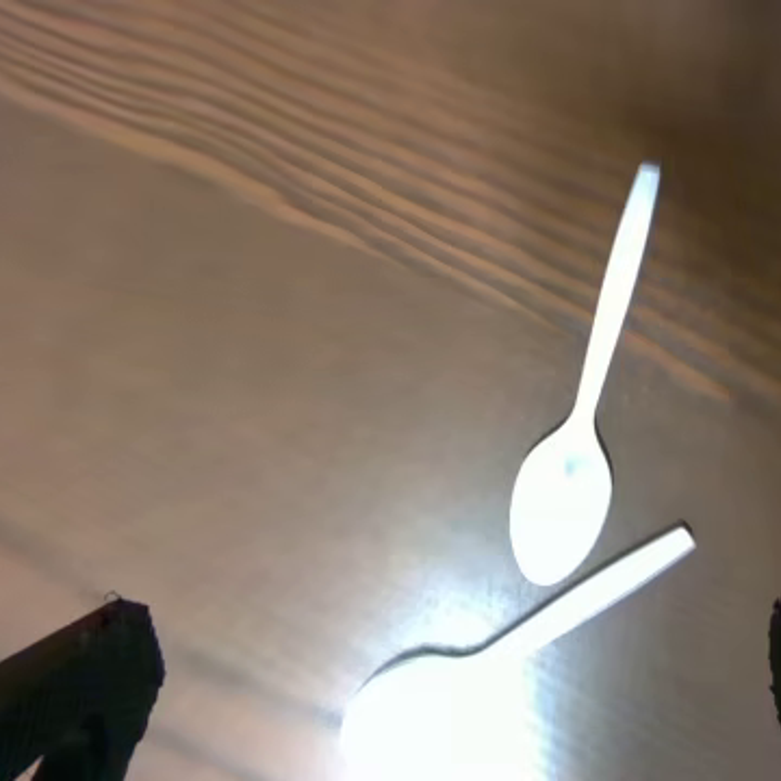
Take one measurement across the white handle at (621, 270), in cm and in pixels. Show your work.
Physical size ≈ 10.5 cm
Edge pixels: (579, 422), (652, 165)
Size in pixels = √((652 - 579)² + (422 - 165)²) = 267 px
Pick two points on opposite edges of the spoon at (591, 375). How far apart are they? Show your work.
Physical size ≈ 17.2 cm
Edge pixels: (539, 584), (644, 163)
Size in pixels = √((644 - 539)² + (584 - 163)²) = 434 px
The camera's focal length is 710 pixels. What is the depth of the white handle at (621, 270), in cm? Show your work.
Distance = focal length · physical size / size in pixels = 710 · 10.5 / 267 = 27.9 cm
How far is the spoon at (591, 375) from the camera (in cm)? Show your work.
Distance = focal length · physical size / size in pixels = 710 · 17.2 / 434 = 28.1 cm
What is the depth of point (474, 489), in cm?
28.9
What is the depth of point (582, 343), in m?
0.282
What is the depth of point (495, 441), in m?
0.287
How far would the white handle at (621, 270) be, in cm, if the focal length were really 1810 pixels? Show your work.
Distance = focal length · physical size / size in pixels = 1810 · 10.5 / 267 = 71.2 cm
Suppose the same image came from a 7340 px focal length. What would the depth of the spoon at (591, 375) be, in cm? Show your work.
Distance = focal length · physical size / size in pixels = 7340 · 17.2 / 434 = 290.9 cm
